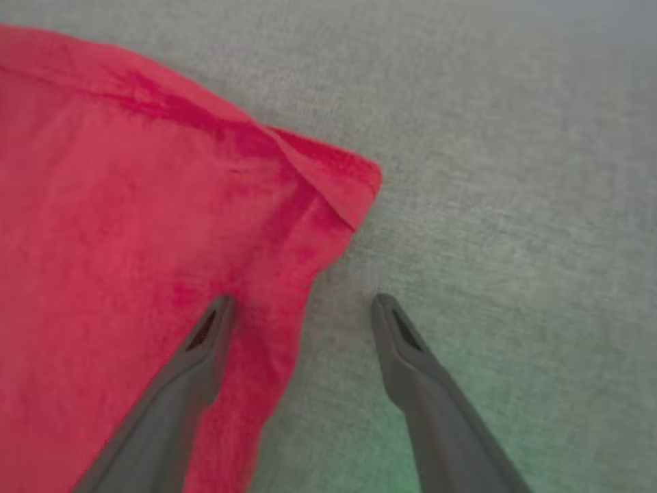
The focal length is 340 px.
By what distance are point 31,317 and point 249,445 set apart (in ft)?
0.293

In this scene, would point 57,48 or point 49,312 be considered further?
point 57,48

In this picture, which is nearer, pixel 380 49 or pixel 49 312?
pixel 49 312

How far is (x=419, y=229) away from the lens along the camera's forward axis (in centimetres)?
13.1

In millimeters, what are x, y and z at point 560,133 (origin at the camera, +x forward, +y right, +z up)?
(141, 91, 45)

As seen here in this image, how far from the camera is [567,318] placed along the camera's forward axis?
12.7 cm

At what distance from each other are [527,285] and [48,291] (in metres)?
0.173

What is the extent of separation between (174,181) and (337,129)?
0.068 meters

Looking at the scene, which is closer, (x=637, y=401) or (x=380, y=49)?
(x=637, y=401)

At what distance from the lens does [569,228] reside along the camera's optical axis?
135mm

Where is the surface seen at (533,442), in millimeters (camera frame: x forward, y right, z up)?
(117, 67, -65)

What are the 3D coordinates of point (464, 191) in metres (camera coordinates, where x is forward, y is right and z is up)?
(0.136, 0.052, 0.021)

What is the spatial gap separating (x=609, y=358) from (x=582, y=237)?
4.4 centimetres

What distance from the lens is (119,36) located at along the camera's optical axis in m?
0.149

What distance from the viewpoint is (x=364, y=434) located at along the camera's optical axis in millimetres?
114

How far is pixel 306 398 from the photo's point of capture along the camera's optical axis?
115mm

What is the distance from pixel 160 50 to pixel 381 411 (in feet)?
0.577

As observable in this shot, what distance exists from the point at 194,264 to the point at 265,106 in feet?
0.239

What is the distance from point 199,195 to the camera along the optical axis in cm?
12.4

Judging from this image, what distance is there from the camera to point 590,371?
0.124m

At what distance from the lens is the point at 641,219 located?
0.452 feet
